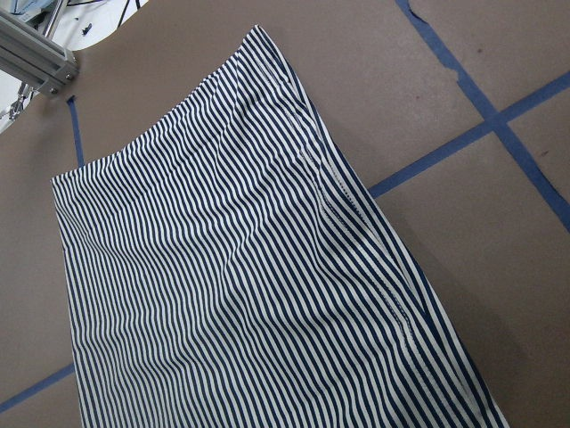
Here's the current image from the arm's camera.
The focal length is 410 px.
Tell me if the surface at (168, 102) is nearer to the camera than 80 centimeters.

Yes.

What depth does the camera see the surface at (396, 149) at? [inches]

12.8 inches from the camera.

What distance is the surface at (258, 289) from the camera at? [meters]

0.339 meters.

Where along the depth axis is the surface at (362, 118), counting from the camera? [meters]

The camera is 0.347 meters from the surface at (362, 118).

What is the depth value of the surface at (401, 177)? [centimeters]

31.6 centimeters, roughly.

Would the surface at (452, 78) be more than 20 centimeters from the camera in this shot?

Yes.

